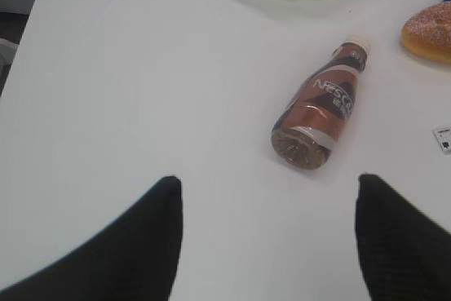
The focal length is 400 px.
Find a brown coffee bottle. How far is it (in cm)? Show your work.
Position in the image: (307, 132)
Opposite edges: (302, 84), (349, 116)
Apparent span = sqrt((349 - 302)^2 + (116 - 84)^2) = 57 px
Physical span ≈ 5.4 cm
Depth = focal length * physical span / apparent span = 400 * 5.4 / 57 = 37.9 cm
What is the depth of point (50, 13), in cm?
54.6
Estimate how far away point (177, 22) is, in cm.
52.9
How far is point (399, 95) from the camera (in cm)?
44.5
